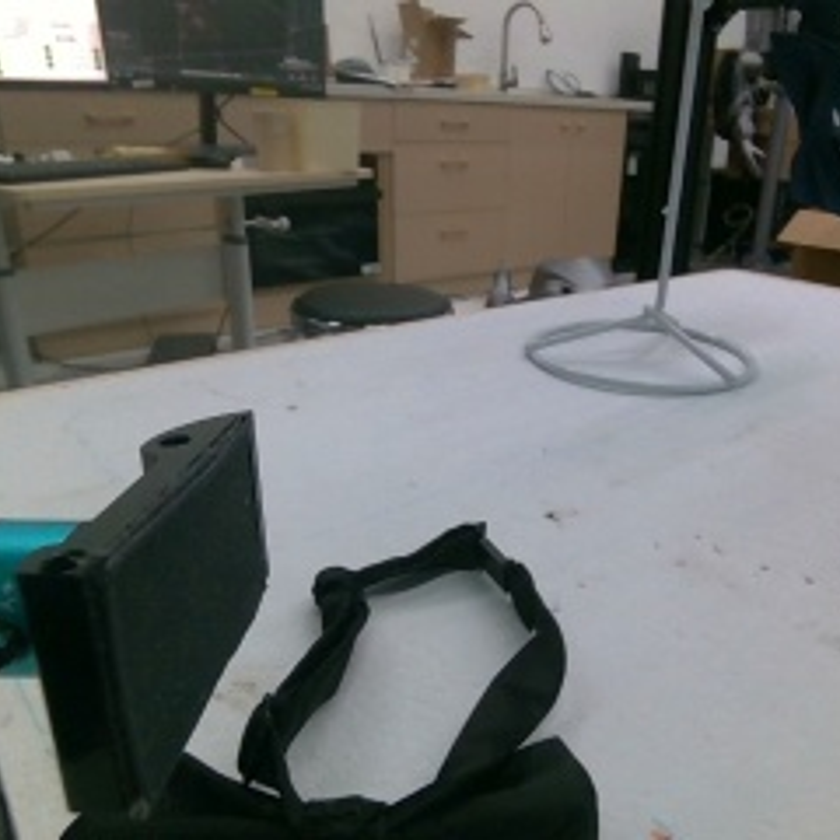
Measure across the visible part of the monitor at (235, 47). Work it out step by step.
Actual size ≈ 49.2 cm
Edges: (106, 47), (323, 47)
Size in pixels = 323 − 106 = 217 px
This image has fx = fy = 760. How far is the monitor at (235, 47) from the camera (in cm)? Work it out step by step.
Distance = focal length × actual size / size in pixels = 760 × 49.2 / 217 = 172.3 cm
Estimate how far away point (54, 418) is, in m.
0.35
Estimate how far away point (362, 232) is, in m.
2.93
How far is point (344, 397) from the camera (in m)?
0.39
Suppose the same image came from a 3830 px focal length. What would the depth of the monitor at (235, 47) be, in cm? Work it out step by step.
Distance = focal length × actual size / size in pixels = 3830 × 49.2 / 217 = 868.4 cm
